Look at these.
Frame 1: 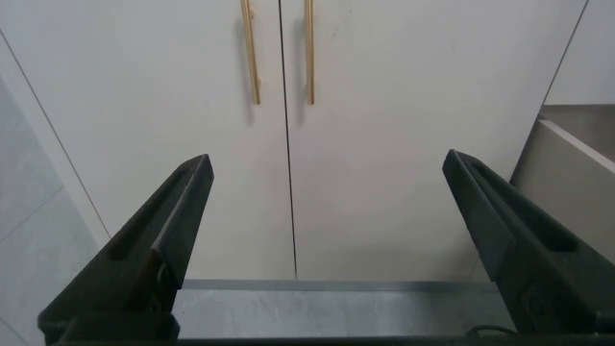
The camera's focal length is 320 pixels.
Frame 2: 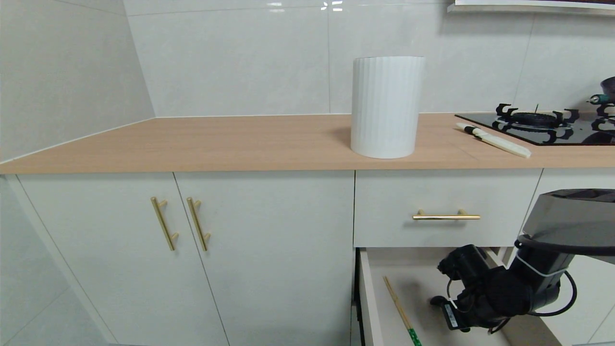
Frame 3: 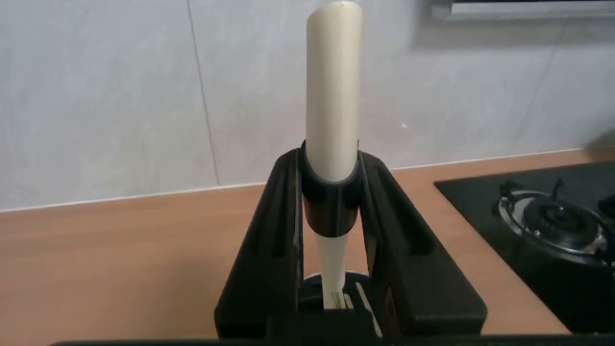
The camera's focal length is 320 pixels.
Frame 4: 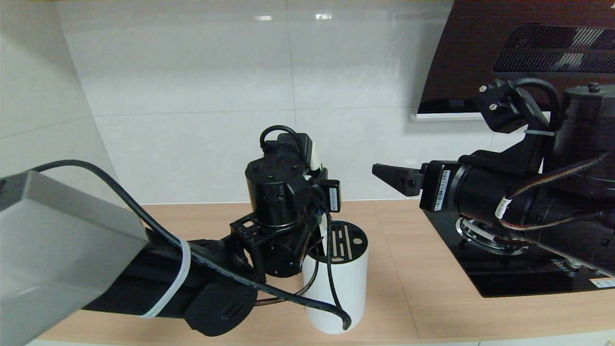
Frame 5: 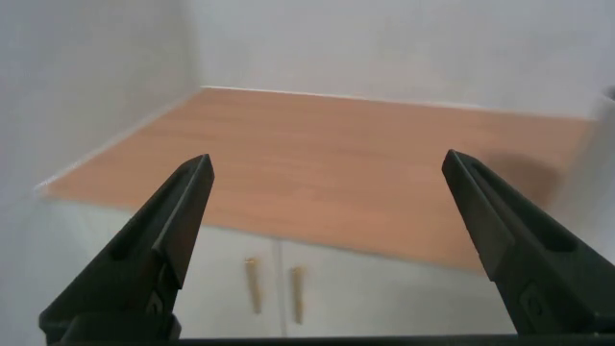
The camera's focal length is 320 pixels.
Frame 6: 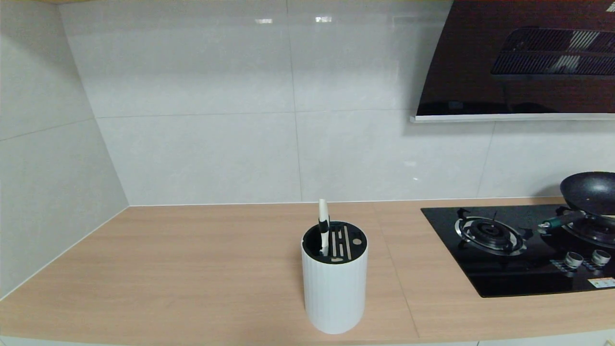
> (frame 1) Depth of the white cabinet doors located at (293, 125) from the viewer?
Approx. 20.4 inches
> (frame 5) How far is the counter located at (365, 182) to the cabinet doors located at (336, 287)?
Approx. 7.4 inches
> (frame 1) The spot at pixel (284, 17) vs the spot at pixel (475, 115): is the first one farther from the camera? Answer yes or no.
No
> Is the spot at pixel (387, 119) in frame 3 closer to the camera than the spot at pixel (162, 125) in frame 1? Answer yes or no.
No
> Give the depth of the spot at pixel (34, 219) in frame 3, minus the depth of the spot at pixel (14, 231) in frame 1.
3.8 inches
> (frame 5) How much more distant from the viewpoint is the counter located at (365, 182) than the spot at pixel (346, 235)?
Approx. 4.2 inches
